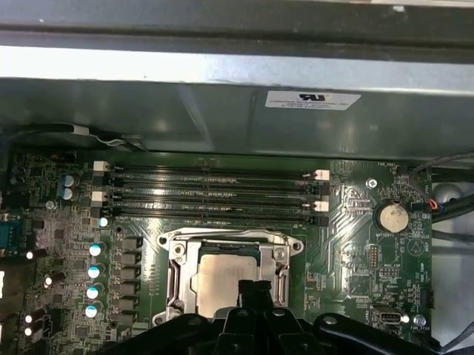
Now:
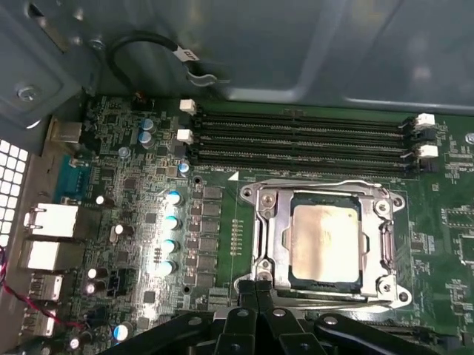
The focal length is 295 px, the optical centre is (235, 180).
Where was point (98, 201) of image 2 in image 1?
[29, 256]
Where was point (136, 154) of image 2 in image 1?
[63, 206]
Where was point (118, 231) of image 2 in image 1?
[47, 283]
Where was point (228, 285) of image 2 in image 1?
[148, 320]
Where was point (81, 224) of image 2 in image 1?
[12, 282]
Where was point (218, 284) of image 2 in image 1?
[139, 319]
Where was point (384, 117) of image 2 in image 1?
[291, 165]
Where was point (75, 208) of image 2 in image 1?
[2, 273]
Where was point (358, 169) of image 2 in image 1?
[263, 217]
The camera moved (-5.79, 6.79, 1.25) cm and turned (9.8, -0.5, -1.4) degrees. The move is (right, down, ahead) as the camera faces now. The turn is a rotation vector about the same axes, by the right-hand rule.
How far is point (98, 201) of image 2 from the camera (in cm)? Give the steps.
Match in image 1: (29, 256)
Lens distortion: small
With the camera's turn undone = (29, 256) rotated by (-9.8, 0.5, 1.4) degrees = (18, 307)
Shift in y = 307 - 201 = 106 px
Pixels from centre = 307 - 180 = 127 px
Depth = (focal length * move down - pixels from centre * move ahead) / shift = (295 * 6.79 - 127 * 1.25) / 106 = (2003.05 - 158.75) / 106 = 1844.3 / 106 = 17.4 cm
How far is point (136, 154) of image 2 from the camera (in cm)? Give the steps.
Match in image 1: (63, 206)
Lens distortion: small
With the camera's turn undone = (63, 206) rotated by (-9.8, 0.5, 1.4) degrees = (60, 254)
Shift in y = 254 - 154 = 100 px
Pixels from centre = 254 - 180 = 74 px
Depth = (focal length * move down - pixels from centre * move ahead) / shift = (295 * 6.79 - 74 * 1.25) / 100 = (2003.05 - 92.5) / 100 = 1910.55 / 100 = 19.1 cm
